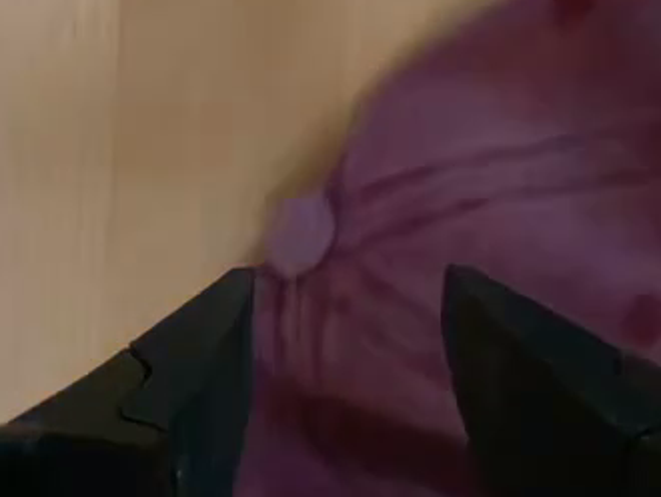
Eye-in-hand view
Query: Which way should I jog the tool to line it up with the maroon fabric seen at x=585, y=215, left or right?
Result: Right
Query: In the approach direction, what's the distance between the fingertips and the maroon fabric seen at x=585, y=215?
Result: 26 millimetres
